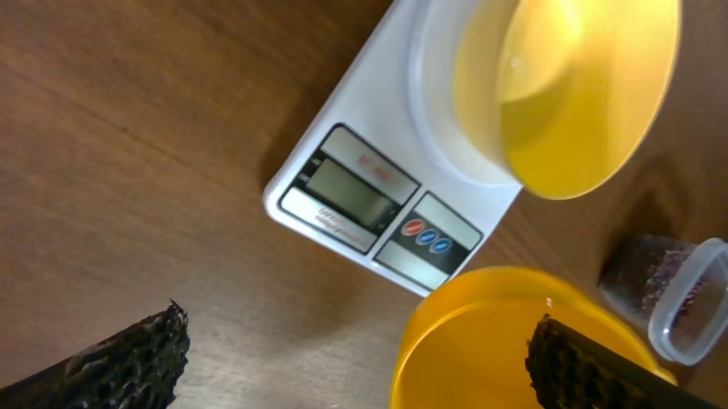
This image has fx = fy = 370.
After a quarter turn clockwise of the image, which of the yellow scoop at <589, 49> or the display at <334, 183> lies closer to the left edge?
the display

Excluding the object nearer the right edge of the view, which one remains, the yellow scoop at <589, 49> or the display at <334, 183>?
the display

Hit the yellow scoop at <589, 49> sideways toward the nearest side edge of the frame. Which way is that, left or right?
right

